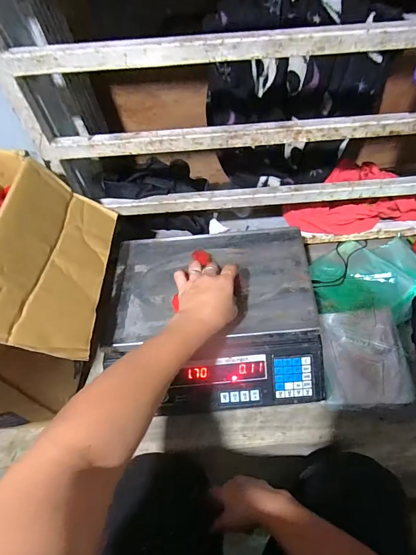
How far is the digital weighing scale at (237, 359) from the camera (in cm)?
59.3
